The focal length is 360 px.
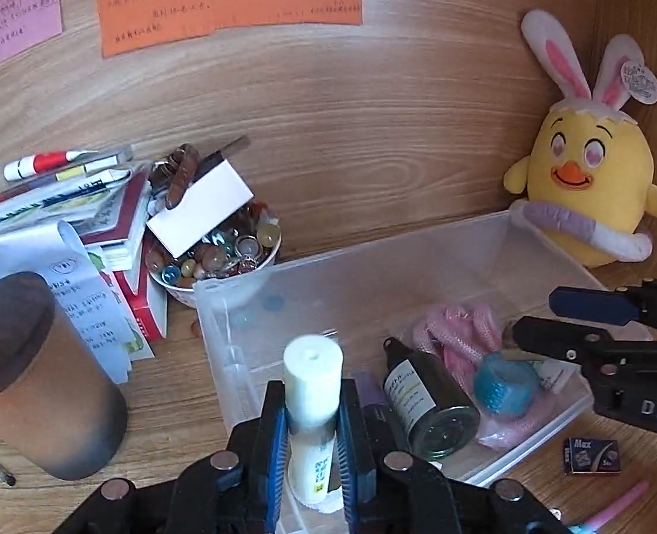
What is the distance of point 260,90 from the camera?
26.8 centimetres

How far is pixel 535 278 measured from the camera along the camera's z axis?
266 millimetres

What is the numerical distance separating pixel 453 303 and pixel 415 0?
0.274 m

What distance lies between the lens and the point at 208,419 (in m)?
0.214

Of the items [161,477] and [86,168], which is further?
[86,168]

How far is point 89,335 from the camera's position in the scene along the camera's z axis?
21.6 centimetres

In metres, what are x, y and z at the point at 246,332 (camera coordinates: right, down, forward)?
(-0.056, 0.044, 0.241)

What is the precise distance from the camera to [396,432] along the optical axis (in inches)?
6.42

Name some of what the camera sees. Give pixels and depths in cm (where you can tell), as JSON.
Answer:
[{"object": "blue tape roll", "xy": [504, 386], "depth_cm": 17.4}, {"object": "brown lidded cup", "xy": [26, 373], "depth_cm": 11.8}, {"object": "dark bottle", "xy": [422, 396], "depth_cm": 17.1}, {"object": "clear plastic bin", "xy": [372, 268]}]

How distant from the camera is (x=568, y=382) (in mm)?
176

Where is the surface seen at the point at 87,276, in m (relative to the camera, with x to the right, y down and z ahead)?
(-0.148, 0.003, 0.188)

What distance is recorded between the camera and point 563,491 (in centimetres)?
16.2

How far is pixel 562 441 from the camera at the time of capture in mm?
190

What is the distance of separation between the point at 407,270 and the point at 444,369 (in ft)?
0.295

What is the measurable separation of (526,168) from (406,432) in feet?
1.136

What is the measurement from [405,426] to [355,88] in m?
0.268

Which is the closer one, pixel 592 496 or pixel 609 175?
pixel 592 496

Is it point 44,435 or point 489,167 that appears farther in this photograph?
point 489,167
